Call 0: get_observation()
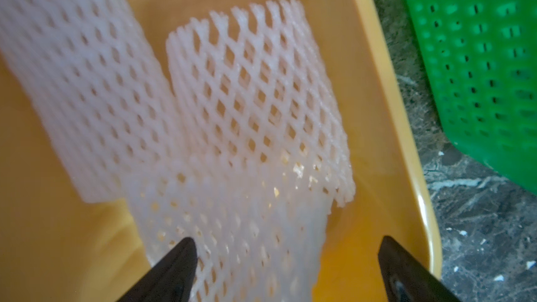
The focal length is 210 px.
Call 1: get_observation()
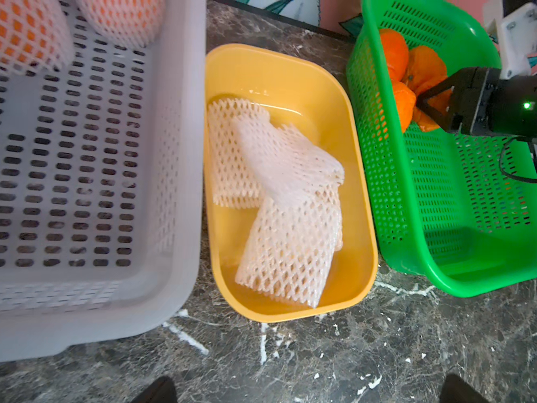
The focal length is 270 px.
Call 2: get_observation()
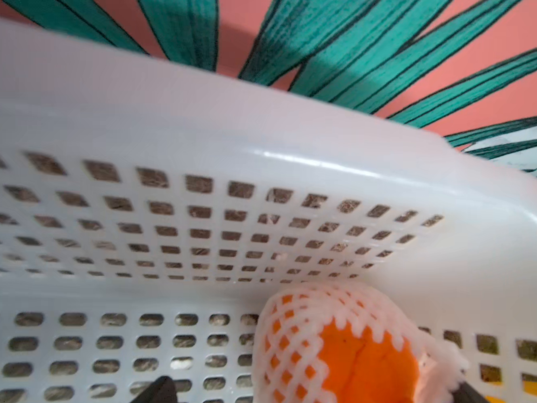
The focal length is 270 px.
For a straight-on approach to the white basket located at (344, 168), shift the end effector 0.4 in right and 2.8 in up.
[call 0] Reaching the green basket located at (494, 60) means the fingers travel 3.1 in right, 2.9 in up and 0.8 in forward.
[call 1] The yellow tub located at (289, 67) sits 11.5 in from the camera.
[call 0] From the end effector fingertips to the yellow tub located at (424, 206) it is 2.3 in.
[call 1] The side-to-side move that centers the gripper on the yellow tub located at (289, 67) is 0.7 in left.
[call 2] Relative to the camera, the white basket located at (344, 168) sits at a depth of 2.6 in.
